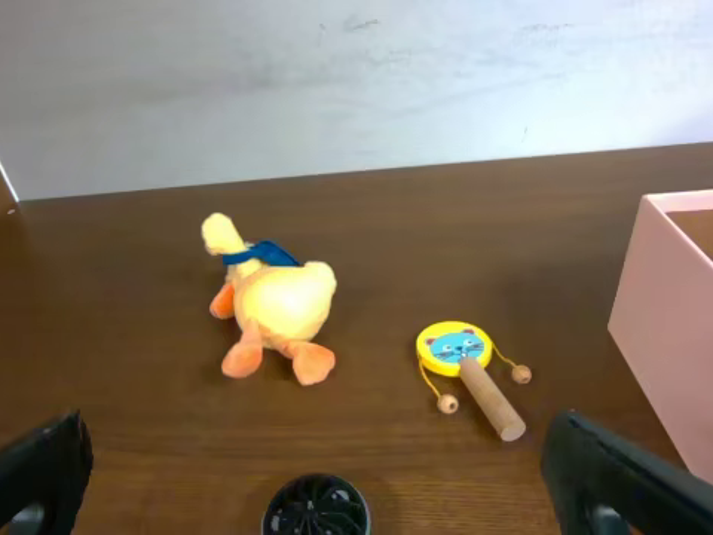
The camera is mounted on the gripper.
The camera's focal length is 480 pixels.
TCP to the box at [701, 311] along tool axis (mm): 126
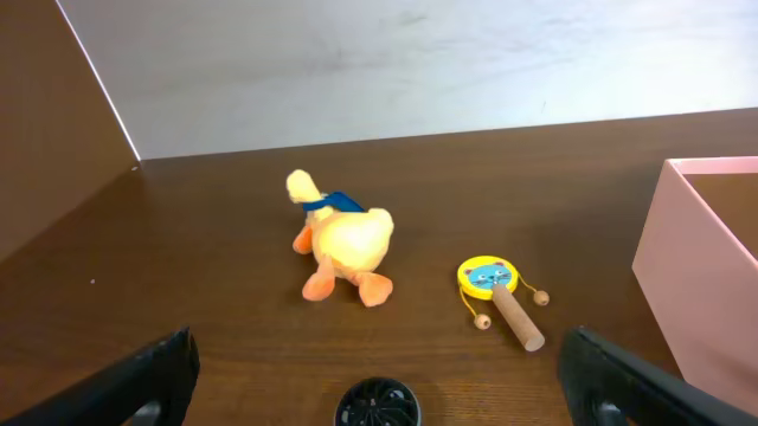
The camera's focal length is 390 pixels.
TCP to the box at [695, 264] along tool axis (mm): 116
